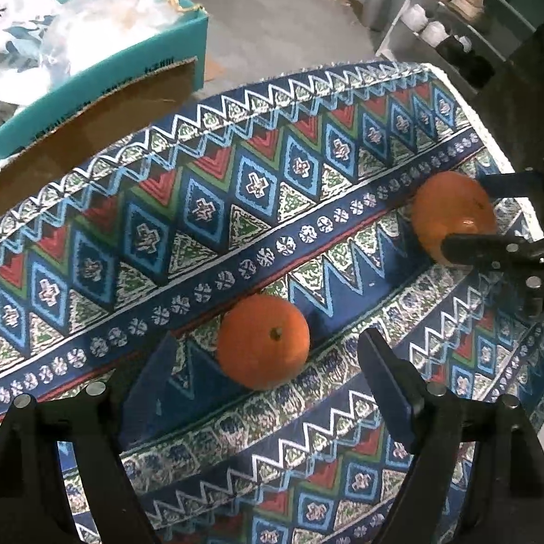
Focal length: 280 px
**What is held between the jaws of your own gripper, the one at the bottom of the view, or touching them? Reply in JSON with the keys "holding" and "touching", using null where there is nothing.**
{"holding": null, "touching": null}

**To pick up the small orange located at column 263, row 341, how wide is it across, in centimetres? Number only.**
4.2

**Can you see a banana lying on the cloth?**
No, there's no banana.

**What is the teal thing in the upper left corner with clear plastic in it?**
It is an open box.

